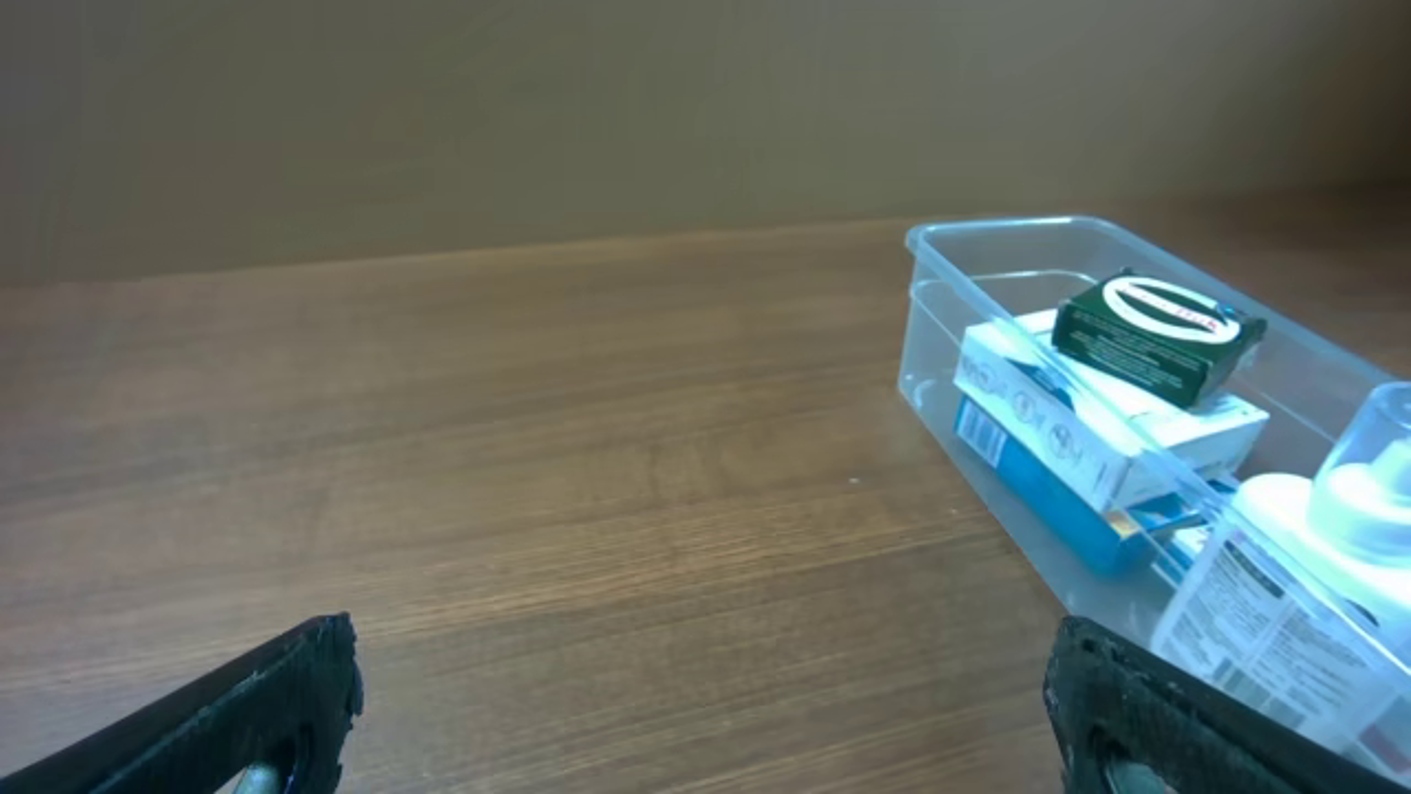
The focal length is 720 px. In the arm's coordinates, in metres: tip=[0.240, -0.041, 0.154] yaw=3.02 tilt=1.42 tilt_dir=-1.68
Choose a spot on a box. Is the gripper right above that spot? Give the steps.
Box: at (1081, 440)
Spot straight below the gripper: below the image
Offset right in the image ≈ 0.155 m
Offset up in the image ≈ 0.182 m
Image right, in the arm's axes = (cos(yaw), sin(yaw)) = (cos(3.02), sin(3.02)) = (-0.993, 0.121)
Image up, in the arm's axes = (-sin(yaw), cos(yaw)) = (-0.121, -0.993)
Move = offset right × image right + offset up × image up = 0.155 × (-0.993, 0.121) + 0.182 × (-0.121, -0.993) = (-0.176, -0.162) m
New position = tip + move = (0.240, -0.041) + (-0.176, -0.162) = (0.064, -0.203) m
Length of the move = √((-0.176)² + (-0.162)²) = 0.239 m
Lined up (within 0.02 m)? 0.239 ≥ 0.02, so no
